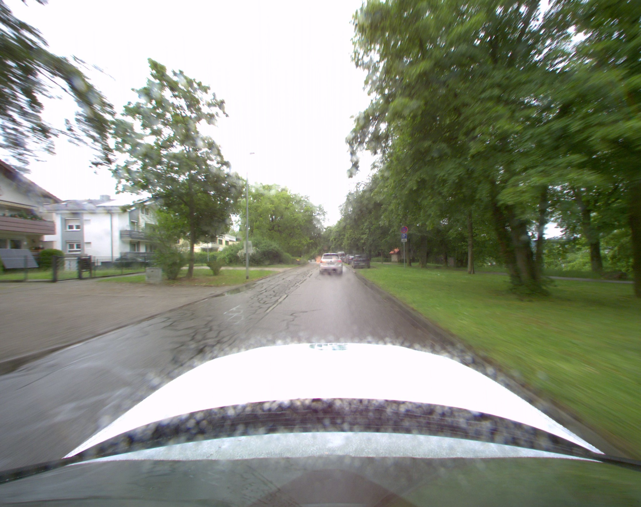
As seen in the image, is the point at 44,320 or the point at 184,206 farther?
the point at 184,206

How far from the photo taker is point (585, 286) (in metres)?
11.7

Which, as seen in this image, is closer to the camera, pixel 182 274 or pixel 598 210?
pixel 182 274

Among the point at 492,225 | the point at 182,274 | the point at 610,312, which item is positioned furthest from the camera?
the point at 182,274

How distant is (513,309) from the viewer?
5863 mm

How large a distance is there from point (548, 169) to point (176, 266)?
1671 cm

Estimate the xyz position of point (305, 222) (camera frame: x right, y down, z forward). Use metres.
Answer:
(-3.74, -5.50, 45.26)

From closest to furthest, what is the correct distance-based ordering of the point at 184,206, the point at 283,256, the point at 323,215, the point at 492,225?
the point at 492,225 < the point at 184,206 < the point at 283,256 < the point at 323,215

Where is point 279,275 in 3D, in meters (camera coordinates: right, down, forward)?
(-3.88, 1.94, 20.52)

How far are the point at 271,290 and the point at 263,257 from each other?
75.8ft

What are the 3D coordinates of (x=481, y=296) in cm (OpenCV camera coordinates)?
(493, 139, 755)

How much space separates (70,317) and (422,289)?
35.2 ft

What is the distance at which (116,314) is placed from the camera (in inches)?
270

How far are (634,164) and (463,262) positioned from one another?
28.3 meters

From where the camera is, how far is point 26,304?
7425 mm

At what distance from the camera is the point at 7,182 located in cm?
2107

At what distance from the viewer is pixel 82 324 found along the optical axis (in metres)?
5.89

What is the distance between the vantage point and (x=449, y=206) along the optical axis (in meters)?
9.99

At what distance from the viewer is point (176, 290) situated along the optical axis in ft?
37.5

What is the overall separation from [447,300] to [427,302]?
0.88 metres

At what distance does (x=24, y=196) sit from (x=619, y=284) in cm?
4500

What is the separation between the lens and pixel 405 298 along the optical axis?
23.3 feet

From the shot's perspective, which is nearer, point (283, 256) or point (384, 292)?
point (384, 292)
